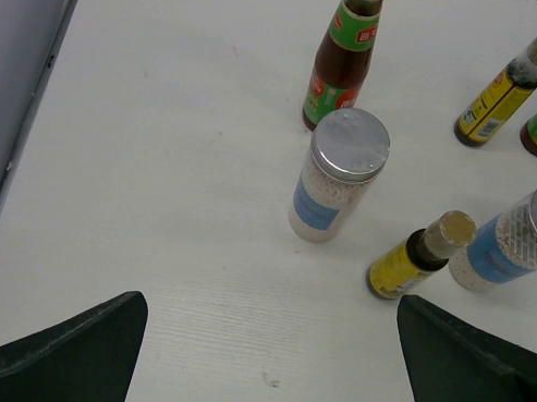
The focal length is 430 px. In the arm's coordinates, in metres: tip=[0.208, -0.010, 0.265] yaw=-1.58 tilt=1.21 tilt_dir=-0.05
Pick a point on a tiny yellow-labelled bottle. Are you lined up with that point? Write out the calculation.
Tiny yellow-labelled bottle: pixel (424, 254)
Where the gripper would land if lowered straight down: (245, 360)
Gap right in the image ≈ 0.127 m
Gap up in the image ≈ 0.071 m
Image right, in the arm's axes = (cos(yaw), sin(yaw)) = (cos(-1.58), sin(-1.58)) = (-0.009, -1.000)
Image up, in the arm's axes = (-sin(yaw), cos(yaw)) = (1.000, -0.009)
Move = gap right × image right + gap up × image up = 0.127 × (-0.009, -1.000) + 0.071 × (1.000, -0.009) = (0.070, -0.128) m
Target = tip + move = (0.208, -0.010) + (0.070, -0.128) = (0.278, -0.138) m
Length of the move = √(0.070² + (-0.128)²) = 0.146 m
Lined up (within 0.02 m)? 0.146 ≥ 0.02, so no
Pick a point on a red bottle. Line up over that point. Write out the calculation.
Red bottle: pixel (343, 56)
Where the gripper would land if lowered straight down: (245, 360)
Gap right in the image ≈ 0.069 m
Gap up in the image ≈ 0.243 m
Image right, in the arm's axes = (cos(yaw), sin(yaw)) = (cos(-1.58), sin(-1.58)) = (-0.009, -1.000)
Image up, in the arm's axes = (-sin(yaw), cos(yaw)) = (1.000, -0.009)
Move = gap right × image right + gap up × image up = 0.069 × (-0.009, -1.000) + 0.243 × (1.000, -0.009) = (0.242, -0.071) m
Target = tip + move = (0.208, -0.010) + (0.242, -0.071) = (0.450, -0.081) m
Length of the move = √(0.242² + (-0.071)²) = 0.252 m
Already lined up (within 0.02 m)? 0.252 ≥ 0.02, so no
